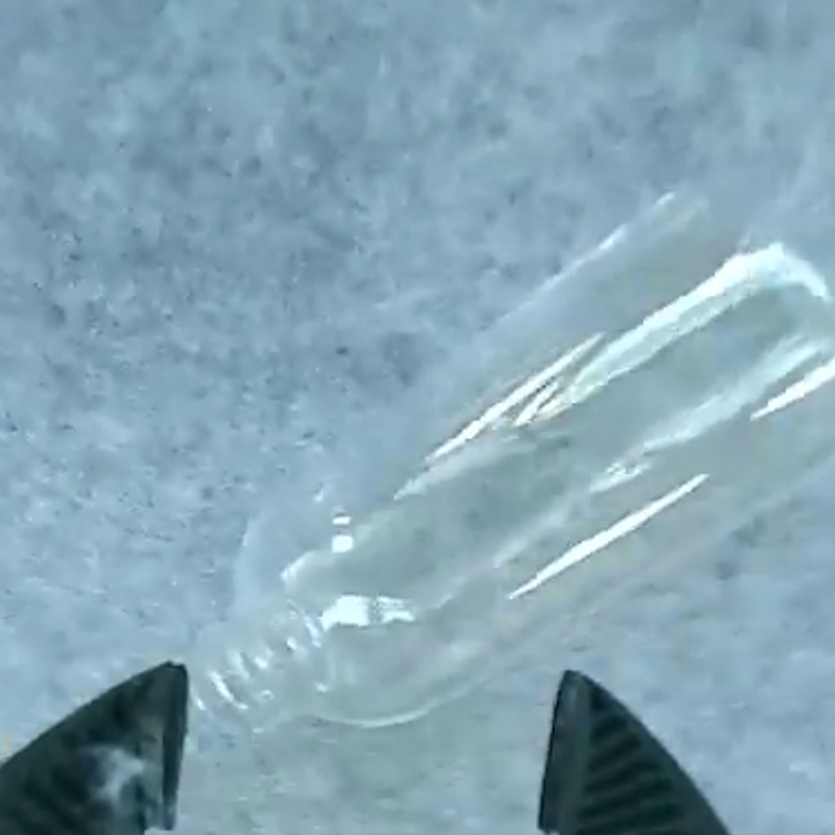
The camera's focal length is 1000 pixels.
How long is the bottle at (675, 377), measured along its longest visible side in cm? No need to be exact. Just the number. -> 13
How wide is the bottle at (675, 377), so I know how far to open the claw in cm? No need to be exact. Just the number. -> 5
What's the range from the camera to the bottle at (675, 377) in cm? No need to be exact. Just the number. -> 16
